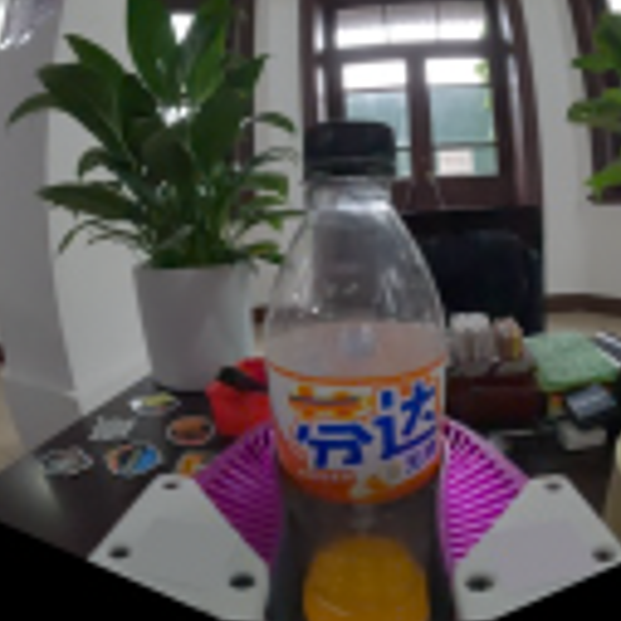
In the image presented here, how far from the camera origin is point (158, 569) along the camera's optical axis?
0.228 feet

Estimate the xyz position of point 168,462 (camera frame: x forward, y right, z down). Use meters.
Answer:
(0.353, -0.129, 0.139)

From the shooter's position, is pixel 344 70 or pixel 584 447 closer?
pixel 584 447

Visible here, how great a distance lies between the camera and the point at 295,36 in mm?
2902

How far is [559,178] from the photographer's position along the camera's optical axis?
2.609 metres

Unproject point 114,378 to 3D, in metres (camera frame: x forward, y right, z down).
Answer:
(1.206, -0.602, 0.226)

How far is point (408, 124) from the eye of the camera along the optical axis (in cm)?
309.8

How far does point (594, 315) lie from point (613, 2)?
2481 millimetres

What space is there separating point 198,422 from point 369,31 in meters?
3.574

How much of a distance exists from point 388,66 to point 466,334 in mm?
3321

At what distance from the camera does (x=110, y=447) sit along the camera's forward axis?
37.5 cm

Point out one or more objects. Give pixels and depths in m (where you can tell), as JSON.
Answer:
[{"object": "dark-framed doorway", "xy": [418, 70], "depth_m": 2.950}, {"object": "clear plastic bottle", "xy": [359, 388]}, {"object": "dark table", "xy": [56, 462], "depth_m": 0.337}]

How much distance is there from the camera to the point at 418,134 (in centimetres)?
309.5

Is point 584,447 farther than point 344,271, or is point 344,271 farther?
point 584,447

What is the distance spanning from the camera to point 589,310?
272.0 centimetres

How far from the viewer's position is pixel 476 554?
0.073 meters

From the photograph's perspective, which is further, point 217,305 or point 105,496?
point 217,305

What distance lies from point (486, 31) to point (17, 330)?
3.673m
